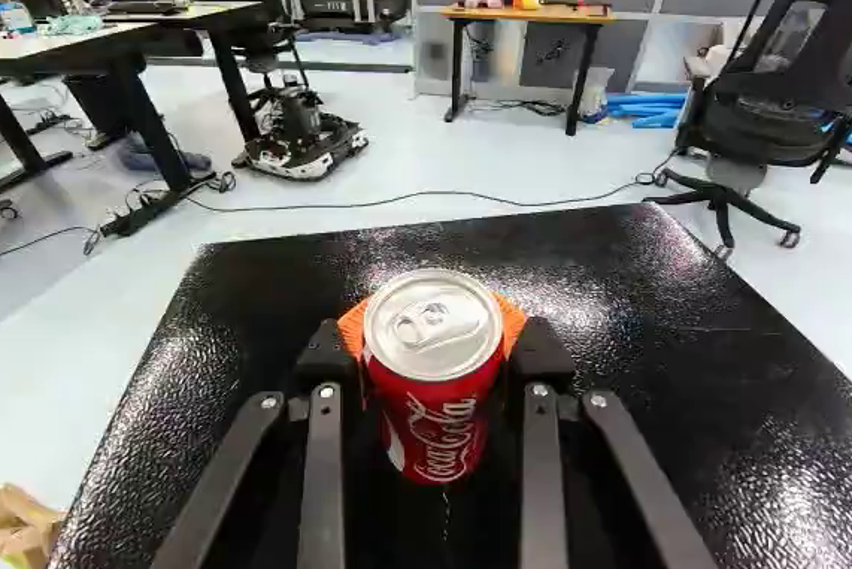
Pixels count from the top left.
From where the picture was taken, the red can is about 15 cm away.
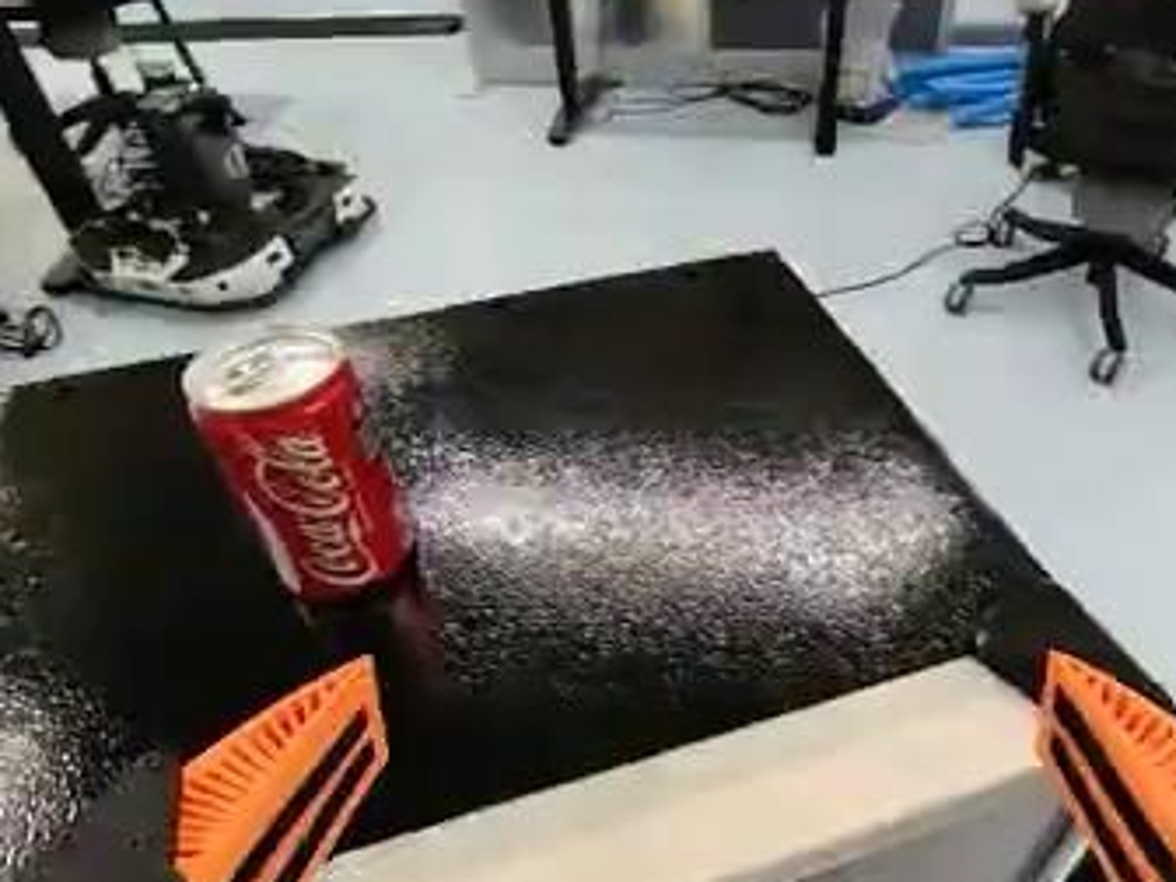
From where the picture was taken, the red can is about 29 cm away.
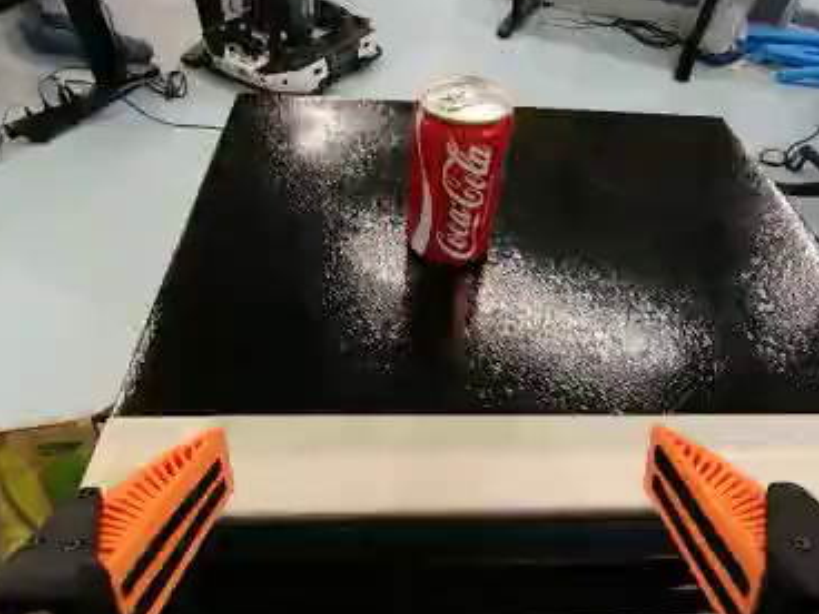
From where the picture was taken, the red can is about 29 cm away.
